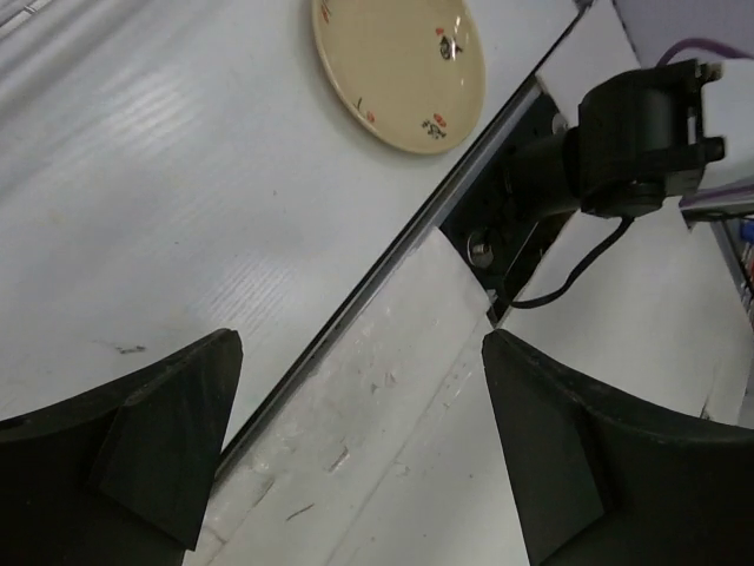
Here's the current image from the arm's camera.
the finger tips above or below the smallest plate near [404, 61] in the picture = below
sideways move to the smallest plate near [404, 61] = right 1 in
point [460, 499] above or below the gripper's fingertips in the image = below
